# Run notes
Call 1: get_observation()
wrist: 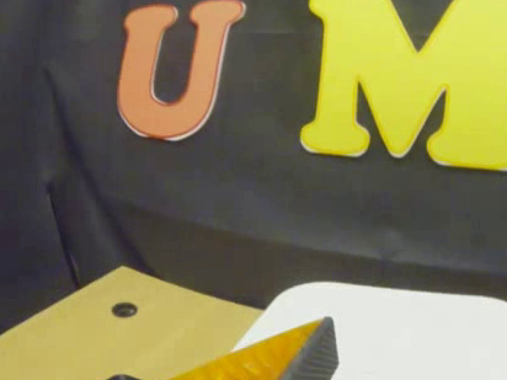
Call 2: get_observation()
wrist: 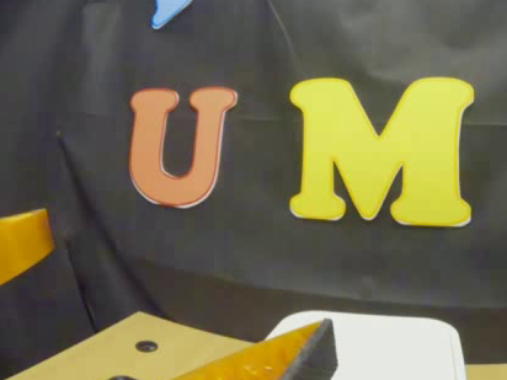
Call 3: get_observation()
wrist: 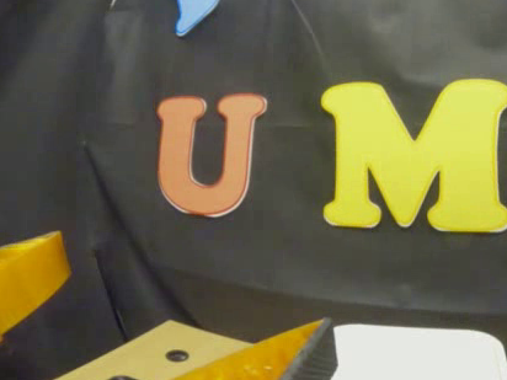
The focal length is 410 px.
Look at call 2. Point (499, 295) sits 585 mm from the camera.
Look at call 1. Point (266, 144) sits 642 mm from the camera.
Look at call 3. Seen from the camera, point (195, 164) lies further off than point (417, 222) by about 282 mm.
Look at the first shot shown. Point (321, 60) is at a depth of 572 mm.
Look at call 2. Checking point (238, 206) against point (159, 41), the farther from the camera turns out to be point (159, 41).
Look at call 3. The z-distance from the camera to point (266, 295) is 823 mm.
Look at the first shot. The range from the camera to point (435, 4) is 472 mm.
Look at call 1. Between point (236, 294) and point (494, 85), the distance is 603 mm.
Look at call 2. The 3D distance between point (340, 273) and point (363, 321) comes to 311 mm.
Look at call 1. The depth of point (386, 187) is 552 mm.
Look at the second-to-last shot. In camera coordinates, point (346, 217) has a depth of 717 mm.
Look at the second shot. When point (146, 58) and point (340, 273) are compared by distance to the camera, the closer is point (340, 273).
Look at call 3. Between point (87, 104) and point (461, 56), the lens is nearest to point (461, 56).
